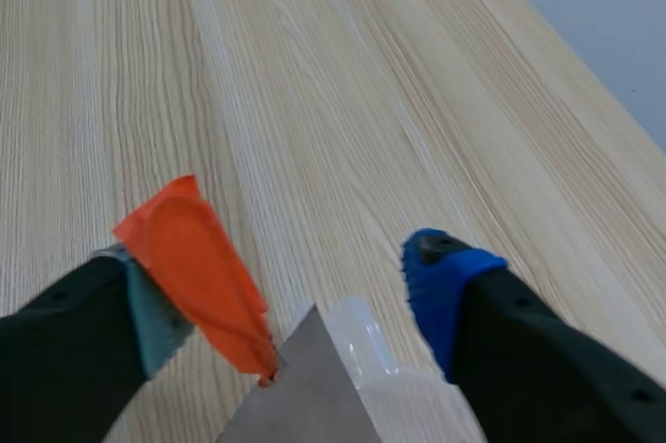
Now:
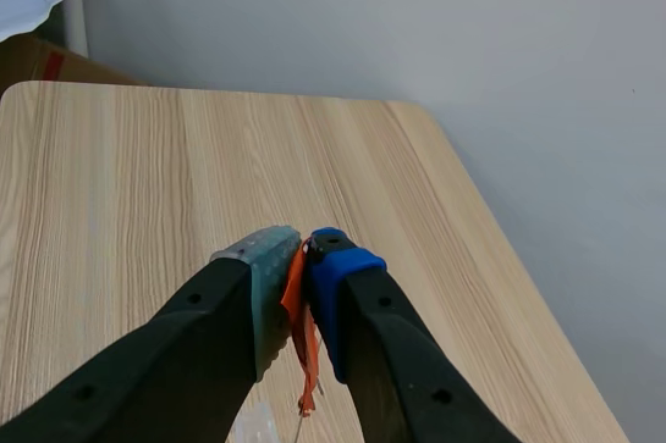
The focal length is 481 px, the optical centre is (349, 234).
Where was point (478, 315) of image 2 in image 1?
[602, 190]
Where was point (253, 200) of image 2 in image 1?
[285, 56]
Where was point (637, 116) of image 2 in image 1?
out of view
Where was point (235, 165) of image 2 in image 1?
[256, 16]
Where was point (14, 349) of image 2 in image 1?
out of view
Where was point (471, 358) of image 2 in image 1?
[604, 243]
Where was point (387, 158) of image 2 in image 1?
[451, 9]
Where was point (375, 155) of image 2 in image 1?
[435, 6]
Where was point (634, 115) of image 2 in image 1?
out of view
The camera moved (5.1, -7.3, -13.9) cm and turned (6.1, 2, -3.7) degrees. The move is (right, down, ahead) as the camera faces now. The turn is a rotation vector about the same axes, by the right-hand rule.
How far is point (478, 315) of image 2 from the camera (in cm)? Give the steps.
Same point in image 1: (602, 190)
Lens distortion: small
With the camera's turn undone = (602, 190) rotated by (-6.1, -2, 3.7) degrees = (581, 257)
Shift in x = 581 - 478 = 103 px
Pixels from centre = 581 - 349 = 232 px
Depth = (focal length * move right - pixels from centre * move ahead) / shift = (481 * 5.1 - 232 * (-13.9)) / 103 = (2453.1 - (-3224.8)) / 103 = 5677.9 / 103 = 55.1 cm
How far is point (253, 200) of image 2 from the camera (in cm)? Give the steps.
Same point in image 1: (285, 56)
Lens distortion: small
With the camera's turn undone = (285, 56) rotated by (-6.1, -2, 3.7) degrees = (280, 107)
Shift in y = 107 - 200 = -93 px
Pixels from centre = 107 - 234 = -127 px
Depth = (focal length * move down - pixels from centre * move ahead) / shift = (481 * (-7.3) - (-127) * (-13.9)) / (-93) = (-3511.3 - 1765.3) / (-93) = -5276.6 / (-93) = 56.7 cm
